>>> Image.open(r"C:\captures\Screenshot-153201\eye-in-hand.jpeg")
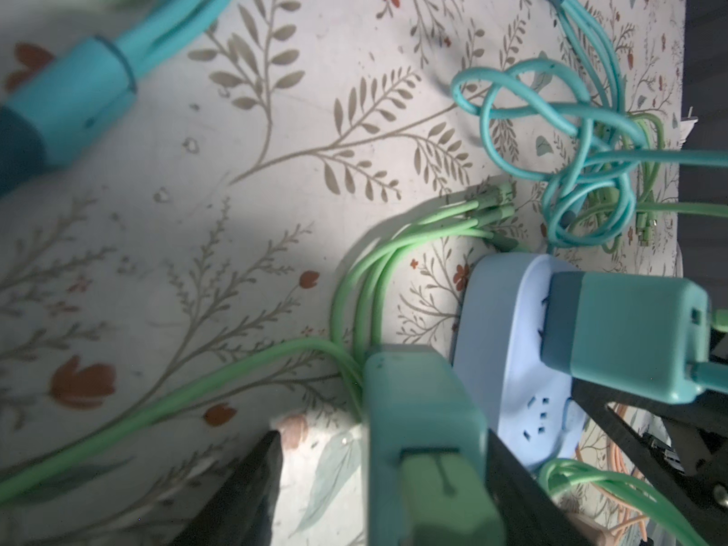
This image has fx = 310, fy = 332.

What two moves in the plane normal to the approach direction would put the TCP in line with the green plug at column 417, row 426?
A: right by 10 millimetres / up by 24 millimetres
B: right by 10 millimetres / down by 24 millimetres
A
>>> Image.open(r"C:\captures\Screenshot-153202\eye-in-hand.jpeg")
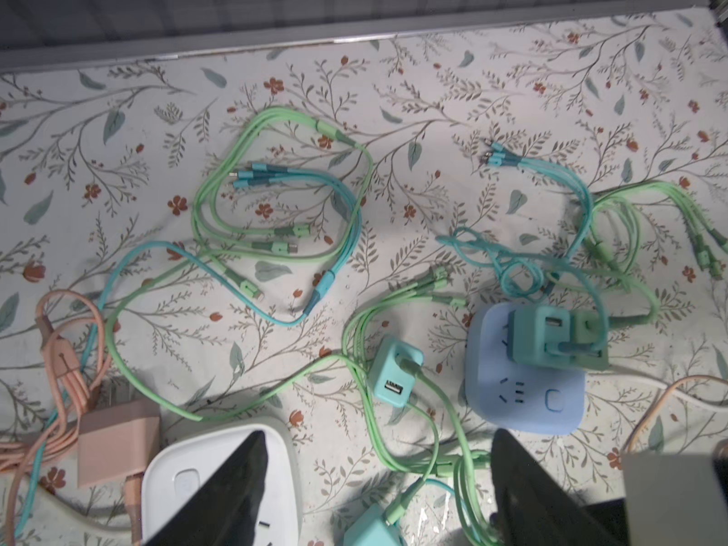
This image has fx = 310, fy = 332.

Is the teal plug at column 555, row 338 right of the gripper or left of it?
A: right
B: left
A
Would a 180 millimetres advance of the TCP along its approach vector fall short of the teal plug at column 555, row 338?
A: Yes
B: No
B
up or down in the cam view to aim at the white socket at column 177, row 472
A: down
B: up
A
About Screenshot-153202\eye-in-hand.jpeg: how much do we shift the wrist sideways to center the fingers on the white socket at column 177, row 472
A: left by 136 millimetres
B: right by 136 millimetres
A
